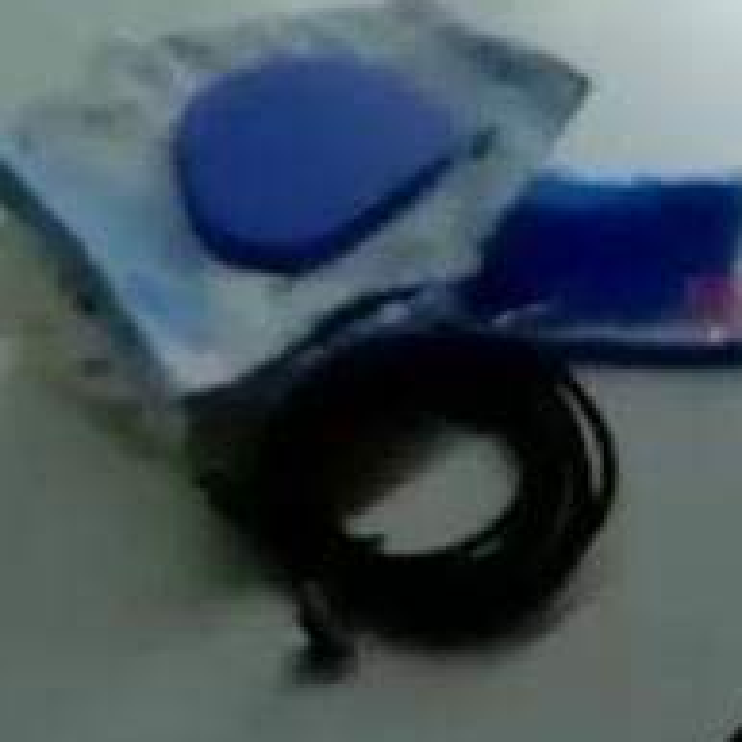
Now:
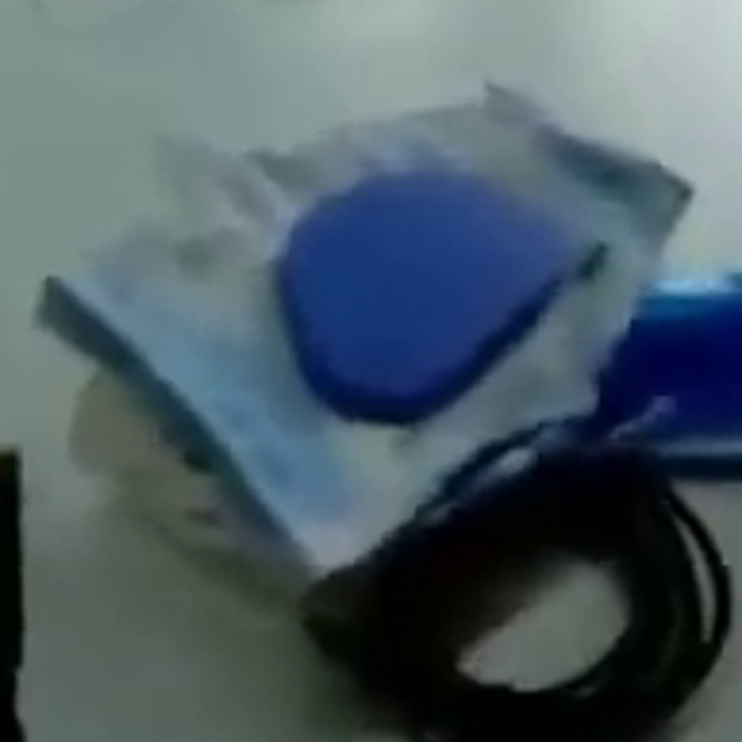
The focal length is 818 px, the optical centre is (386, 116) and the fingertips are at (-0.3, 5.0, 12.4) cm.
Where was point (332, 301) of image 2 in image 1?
[222, 163]
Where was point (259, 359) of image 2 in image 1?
[150, 209]
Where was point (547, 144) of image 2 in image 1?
[451, 39]
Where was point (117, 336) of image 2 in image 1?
[19, 181]
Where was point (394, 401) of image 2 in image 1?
[275, 252]
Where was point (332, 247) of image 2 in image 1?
[227, 117]
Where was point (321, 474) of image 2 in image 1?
[196, 309]
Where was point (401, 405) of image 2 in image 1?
[282, 256]
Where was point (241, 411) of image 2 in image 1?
[126, 250]
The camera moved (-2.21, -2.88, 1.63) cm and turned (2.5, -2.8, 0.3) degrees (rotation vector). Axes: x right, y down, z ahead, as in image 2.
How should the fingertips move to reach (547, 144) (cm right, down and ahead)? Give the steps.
Match in image 1: (451, 39)
Lens distortion: small
Corrected for the turn = (451, 39) rotated by (-2.5, 2.8, -0.3) degrees = (491, 74)
Disparity in y = 74 - 144 = -70 px
Pixels from centre = 74 - 116 = -42 px
Depth = (focal length * move down - pixels from centre * move ahead) / disparity = (818 * (-2.88) - (-42) * 1.63) / (-70) = (-2355.84 - (-68.46)) / (-70) = -2287.38 / (-70) = 32.7 cm
Right of the camera = (x - centre x) * depth / focal length = (547 - 386) * 32.7 / 818 = 6.4 cm
Down from the camera = (y - centre y) * depth / focal length = (144 - 116) * 32.7 / 818 = 1.1 cm
Offset = (right, down, depth) - fingertips = (6.4, 1.1, 32.7) - (-0.3, 5.0, 12.4) = (6.7, -3.9, 20.3) cm
Between the fingers? no
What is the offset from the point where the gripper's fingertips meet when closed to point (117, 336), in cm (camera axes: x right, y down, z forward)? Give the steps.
Match in image 1: (19, 181)
Lens distortion: too large to triangulate
Depth by eye: about 19.1 cm
Right of the camera: about -6.7 cm
Down from the camera: about 5.5 cm
Offset = (right, down, depth) - fingertips = (-6.7, 5.5, 19.1) - (-0.3, 5.0, 12.4) = (-6.4, 0.5, 6.7) cm
Between the fingers? no
